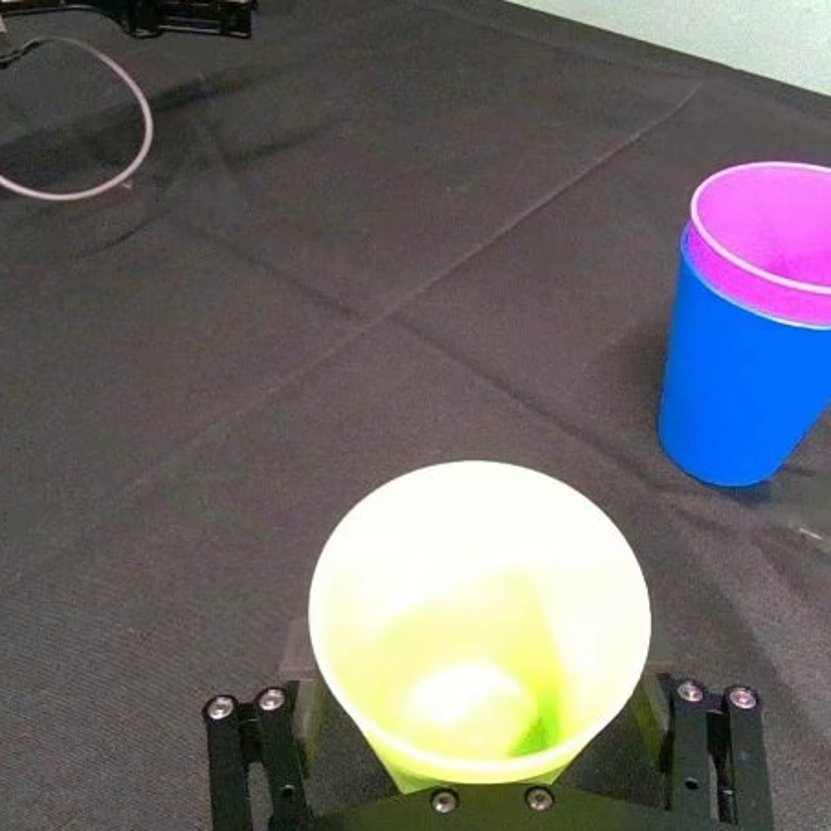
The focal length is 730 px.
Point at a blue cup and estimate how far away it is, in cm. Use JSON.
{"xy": [753, 375], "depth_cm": 20.7}
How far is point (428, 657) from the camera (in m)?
0.181
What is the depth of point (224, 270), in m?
0.345
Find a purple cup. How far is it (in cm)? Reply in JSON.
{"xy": [809, 244], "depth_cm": 22.9}
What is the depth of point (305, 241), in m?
0.360
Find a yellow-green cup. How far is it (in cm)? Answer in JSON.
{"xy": [479, 595], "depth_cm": 17.4}
